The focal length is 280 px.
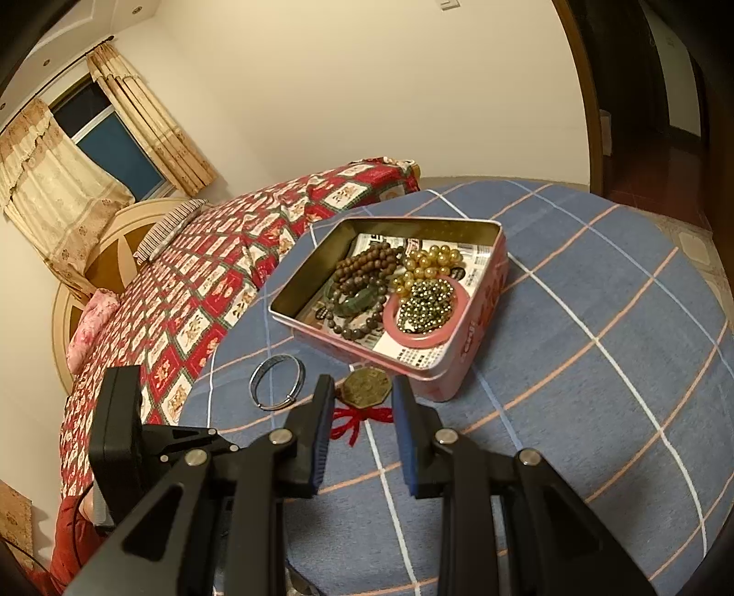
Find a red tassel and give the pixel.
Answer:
(357, 420)

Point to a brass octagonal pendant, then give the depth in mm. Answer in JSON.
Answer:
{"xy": [367, 388], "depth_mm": 123}

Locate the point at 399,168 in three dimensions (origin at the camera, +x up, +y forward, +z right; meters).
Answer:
(0.319, 0.558, 0.091)

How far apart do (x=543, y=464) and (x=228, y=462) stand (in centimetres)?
8.9

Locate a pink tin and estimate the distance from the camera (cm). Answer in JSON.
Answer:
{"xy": [464, 367], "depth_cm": 18.4}

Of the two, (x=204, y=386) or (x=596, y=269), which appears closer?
(x=596, y=269)

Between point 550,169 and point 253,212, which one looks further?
point 550,169

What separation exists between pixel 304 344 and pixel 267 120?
2.101m

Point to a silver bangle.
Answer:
[277,381]

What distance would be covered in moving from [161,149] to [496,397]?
239.9 centimetres

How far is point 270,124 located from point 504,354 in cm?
220.9

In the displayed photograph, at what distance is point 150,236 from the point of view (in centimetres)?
142.9

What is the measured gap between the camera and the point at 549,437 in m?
0.133

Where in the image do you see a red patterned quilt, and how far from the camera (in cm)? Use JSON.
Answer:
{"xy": [192, 294], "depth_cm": 55.3}

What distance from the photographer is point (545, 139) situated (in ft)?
2.823

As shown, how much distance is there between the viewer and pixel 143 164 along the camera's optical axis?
4.841 feet

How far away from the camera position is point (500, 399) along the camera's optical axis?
6.60 inches

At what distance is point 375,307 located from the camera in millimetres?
277

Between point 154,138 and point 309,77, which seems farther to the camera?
point 154,138

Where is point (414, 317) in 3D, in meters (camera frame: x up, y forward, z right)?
(-0.004, 0.234, 0.047)

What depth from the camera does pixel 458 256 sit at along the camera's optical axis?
250 mm

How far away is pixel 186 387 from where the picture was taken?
1.192ft
